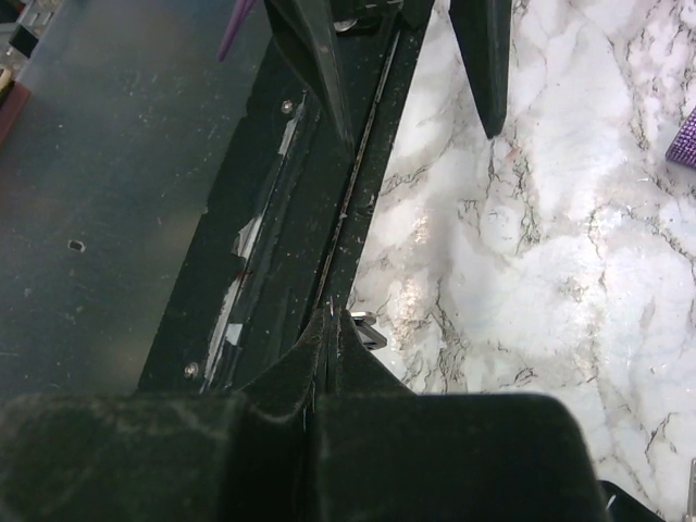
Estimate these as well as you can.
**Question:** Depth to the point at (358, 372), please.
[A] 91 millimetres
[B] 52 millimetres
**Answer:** [A]

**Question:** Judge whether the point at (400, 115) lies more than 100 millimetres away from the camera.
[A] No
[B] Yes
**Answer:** [B]

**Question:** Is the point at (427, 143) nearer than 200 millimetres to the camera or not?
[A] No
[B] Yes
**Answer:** [A]

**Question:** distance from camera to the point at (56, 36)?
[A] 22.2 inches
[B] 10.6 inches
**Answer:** [A]

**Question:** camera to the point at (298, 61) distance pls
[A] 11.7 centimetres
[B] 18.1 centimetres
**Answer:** [B]

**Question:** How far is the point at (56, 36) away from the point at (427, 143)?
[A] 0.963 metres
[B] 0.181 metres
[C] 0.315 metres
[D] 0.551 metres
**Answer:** [D]

